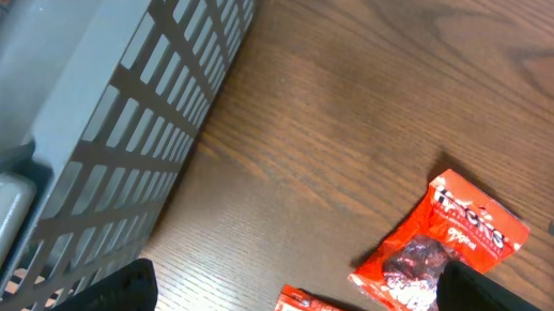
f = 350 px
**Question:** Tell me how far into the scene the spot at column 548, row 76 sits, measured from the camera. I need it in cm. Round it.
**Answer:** It's 39 cm away.

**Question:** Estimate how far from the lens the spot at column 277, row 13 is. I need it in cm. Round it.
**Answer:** It's about 40 cm away.

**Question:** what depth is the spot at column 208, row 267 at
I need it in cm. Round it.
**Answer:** I'd estimate 37 cm.

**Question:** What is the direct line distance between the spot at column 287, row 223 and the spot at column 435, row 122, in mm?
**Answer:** Best guess: 202 mm.

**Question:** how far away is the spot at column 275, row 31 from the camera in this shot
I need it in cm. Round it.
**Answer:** Looks like 40 cm.

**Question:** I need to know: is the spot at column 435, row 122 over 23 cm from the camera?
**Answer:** yes

